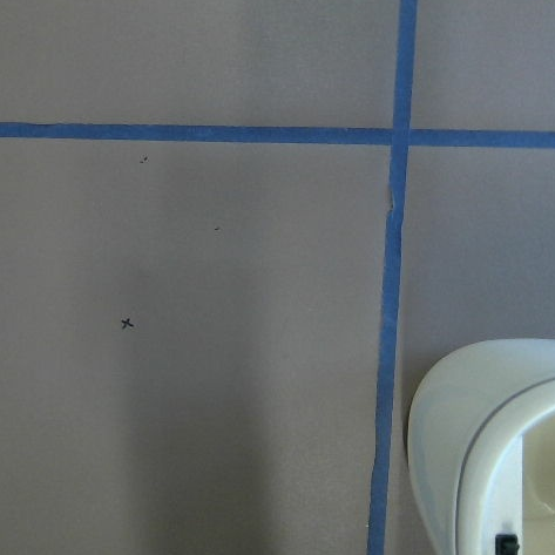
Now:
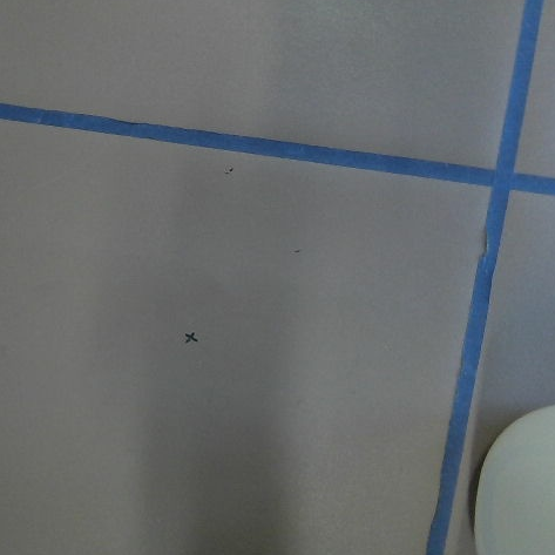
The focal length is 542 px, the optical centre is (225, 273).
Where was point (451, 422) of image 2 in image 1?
[379, 373]
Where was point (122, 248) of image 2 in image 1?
[53, 245]
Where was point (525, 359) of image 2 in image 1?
[440, 305]
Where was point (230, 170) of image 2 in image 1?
[145, 159]
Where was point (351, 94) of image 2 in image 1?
[249, 72]
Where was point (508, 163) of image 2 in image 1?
[404, 121]
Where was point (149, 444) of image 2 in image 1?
[101, 428]
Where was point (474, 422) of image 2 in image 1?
[400, 370]
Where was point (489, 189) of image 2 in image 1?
[389, 147]
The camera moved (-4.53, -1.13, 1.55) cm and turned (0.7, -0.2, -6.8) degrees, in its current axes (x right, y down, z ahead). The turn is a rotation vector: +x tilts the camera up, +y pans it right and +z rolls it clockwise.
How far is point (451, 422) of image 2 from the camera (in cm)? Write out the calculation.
In image 1: (379, 373)
Lens distortion: small
With the camera's turn undone = (379, 373) rotated by (-0.7, 0.2, 6.8) degrees = (368, 398)
Disparity in x = 368 - 451 = -83 px
Pixels from centre = 368 - 225 = 143 px
Depth = (focal length * move right - pixels from centre * move ahead) / disparity = (542 * (-4.53) - 143 * 1.55) / (-83) = (-2455.26 - 221.65) / (-83) = -2676.91 / (-83) = 32.3 cm
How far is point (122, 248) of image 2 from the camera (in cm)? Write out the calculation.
In image 1: (53, 245)
Lens distortion: small
With the camera's turn undone = (53, 245) rotated by (-0.7, 0.2, 6.8) degrees = (59, 232)
Disparity in x = 59 - 122 = -63 px
Pixels from centre = 59 - 225 = -166 px
Depth = (focal length * move right - pixels from centre * move ahead) / disparity = (542 * (-4.53) - (-166) * 1.55) / (-63) = (-2455.26 - (-257.3)) / (-63) = -2197.96 / (-63) = 34.9 cm
